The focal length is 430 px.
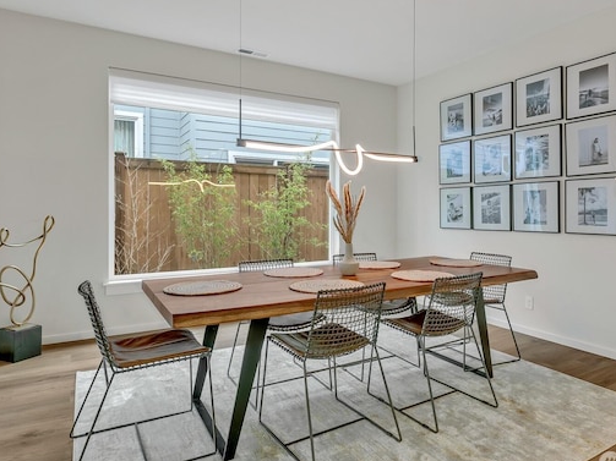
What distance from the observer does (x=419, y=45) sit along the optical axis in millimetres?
4058

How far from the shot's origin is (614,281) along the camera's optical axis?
3285mm

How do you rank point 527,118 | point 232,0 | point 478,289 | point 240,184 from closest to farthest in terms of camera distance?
point 478,289, point 232,0, point 527,118, point 240,184

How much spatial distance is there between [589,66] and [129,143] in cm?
402

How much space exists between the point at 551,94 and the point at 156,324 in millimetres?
4115

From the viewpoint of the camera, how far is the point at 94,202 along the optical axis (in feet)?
12.5

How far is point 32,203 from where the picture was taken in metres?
3.58

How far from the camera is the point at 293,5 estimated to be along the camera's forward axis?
3.26 metres

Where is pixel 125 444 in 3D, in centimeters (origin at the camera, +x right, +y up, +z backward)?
(-91, -107, -220)

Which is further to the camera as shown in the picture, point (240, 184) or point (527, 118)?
point (240, 184)

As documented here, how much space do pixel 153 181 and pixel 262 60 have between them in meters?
1.67

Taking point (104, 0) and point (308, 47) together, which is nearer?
point (104, 0)

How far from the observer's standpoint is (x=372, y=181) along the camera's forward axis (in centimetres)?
528

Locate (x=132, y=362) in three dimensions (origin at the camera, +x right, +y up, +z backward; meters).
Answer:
(-0.80, -0.61, -2.01)

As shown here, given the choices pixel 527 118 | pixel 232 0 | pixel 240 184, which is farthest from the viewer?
pixel 240 184

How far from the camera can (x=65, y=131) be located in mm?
3679

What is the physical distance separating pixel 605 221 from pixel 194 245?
3.65 m

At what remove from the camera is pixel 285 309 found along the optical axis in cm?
210

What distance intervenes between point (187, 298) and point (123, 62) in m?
2.70

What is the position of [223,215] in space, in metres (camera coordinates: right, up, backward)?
(-0.88, 0.16, -4.51)

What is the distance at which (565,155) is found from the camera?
11.6ft

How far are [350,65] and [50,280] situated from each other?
356cm
